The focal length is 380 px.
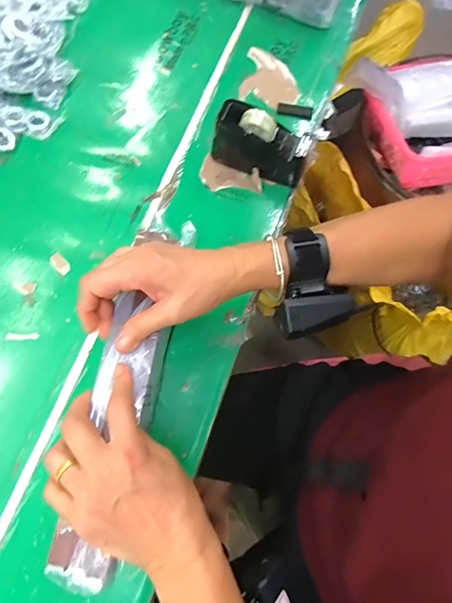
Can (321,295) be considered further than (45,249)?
No

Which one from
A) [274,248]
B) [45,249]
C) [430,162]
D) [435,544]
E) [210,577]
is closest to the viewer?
[435,544]

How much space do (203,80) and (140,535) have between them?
524mm

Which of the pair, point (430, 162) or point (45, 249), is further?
point (430, 162)

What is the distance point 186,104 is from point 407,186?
0.403 meters

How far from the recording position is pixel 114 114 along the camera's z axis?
0.501 meters

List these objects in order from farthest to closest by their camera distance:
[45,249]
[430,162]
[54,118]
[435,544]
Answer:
1. [430,162]
2. [54,118]
3. [45,249]
4. [435,544]

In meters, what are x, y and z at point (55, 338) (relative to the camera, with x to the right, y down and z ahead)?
(-0.188, 0.041, 0.418)

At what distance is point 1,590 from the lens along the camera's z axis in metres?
0.347

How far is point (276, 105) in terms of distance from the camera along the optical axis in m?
0.507

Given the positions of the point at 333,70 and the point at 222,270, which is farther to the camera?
the point at 333,70

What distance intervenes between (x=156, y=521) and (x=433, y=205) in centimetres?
32.5

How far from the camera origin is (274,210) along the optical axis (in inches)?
18.25

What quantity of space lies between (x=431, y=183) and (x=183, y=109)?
1.452 feet

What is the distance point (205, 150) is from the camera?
48.3 cm

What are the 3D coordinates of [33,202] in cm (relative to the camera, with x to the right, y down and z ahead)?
(-23.4, -12.0, 46.1)

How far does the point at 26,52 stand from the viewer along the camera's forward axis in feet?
1.575

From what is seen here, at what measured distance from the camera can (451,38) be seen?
1.391m

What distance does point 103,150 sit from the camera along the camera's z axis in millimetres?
482

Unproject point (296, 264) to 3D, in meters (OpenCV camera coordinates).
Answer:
(0.061, -0.032, 0.327)

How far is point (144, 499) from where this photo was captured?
0.269 metres

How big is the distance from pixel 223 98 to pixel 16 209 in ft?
0.982

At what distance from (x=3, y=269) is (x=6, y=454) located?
0.201 m
